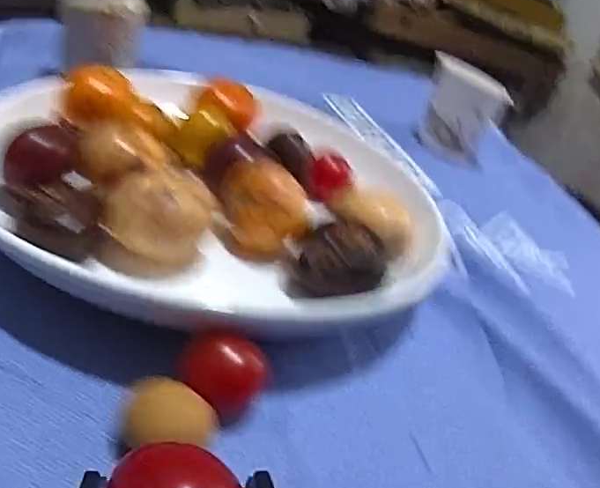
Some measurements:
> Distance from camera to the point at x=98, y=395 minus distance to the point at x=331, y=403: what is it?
-0.032 m.
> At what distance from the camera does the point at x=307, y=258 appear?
0.230 m.
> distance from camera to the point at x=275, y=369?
0.210 m.
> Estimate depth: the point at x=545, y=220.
0.469 m.
